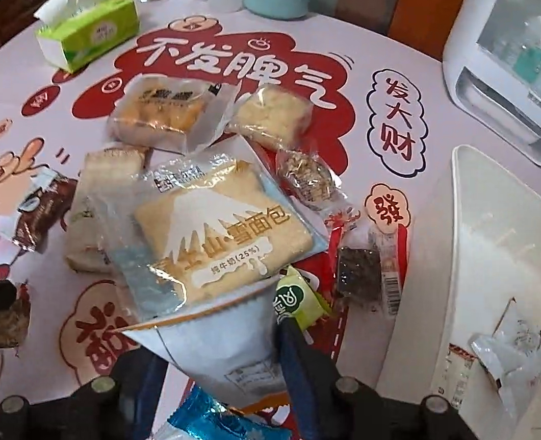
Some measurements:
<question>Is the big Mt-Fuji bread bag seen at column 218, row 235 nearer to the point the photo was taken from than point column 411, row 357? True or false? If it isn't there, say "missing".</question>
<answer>False</answer>
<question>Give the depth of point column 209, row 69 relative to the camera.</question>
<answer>356 mm</answer>
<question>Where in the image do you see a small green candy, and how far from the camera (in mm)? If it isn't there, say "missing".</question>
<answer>column 297, row 301, 210 mm</answer>
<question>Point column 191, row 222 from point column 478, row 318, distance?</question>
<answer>272 mm</answer>
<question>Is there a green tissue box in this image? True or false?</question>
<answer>True</answer>
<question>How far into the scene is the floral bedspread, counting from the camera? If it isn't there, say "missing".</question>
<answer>missing</answer>
